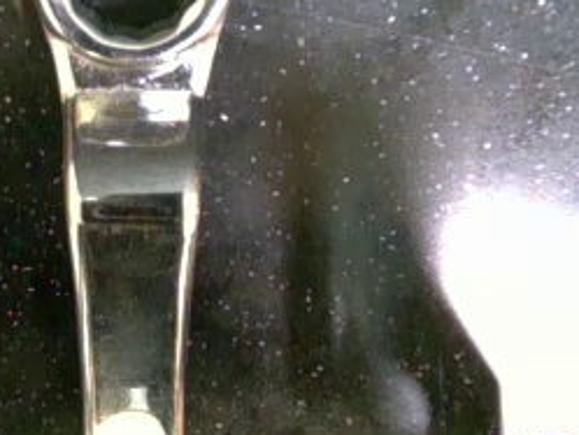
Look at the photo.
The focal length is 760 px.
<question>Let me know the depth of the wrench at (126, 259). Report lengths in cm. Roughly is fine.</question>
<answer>9 cm.</answer>
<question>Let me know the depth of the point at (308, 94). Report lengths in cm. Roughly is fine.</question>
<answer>10 cm.</answer>
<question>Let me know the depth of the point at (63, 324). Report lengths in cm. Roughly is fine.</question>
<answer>10 cm.</answer>
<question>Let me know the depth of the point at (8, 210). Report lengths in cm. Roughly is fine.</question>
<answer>9 cm.</answer>
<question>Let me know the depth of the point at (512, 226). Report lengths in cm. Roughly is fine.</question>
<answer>11 cm.</answer>
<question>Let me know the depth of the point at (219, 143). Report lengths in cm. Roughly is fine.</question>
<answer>10 cm.</answer>
